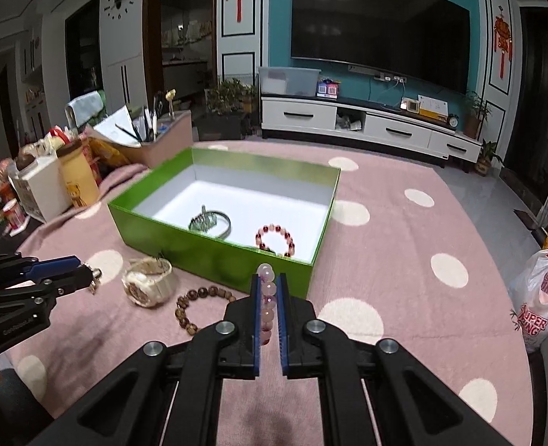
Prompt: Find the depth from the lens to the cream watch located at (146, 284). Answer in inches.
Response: 8.4

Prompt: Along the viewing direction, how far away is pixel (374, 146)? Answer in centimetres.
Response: 179.5

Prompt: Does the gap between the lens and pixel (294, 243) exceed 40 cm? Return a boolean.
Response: False

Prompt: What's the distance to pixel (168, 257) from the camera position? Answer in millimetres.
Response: 272

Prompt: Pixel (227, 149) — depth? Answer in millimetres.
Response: 590

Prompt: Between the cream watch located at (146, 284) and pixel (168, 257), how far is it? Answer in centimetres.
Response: 6.2

